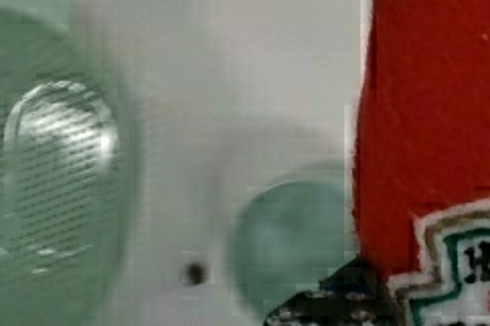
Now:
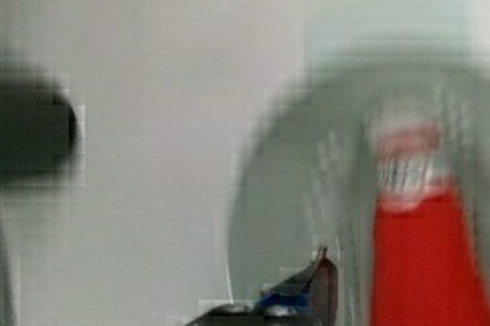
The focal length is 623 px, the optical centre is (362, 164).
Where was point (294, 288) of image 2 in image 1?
on the gripper
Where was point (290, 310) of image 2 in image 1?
on the gripper
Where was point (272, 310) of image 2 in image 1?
on the gripper
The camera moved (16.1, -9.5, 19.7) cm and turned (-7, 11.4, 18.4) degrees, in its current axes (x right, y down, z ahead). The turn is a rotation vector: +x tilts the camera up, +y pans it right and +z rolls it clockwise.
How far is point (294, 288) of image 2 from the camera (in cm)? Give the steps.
Same point in image 1: it moves with the camera, so can't triangulate
Estimated depth ≈ 13.4 cm
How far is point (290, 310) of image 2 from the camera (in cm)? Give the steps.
Same point in image 1: it moves with the camera, so can't triangulate
Estimated depth ≈ 12.3 cm
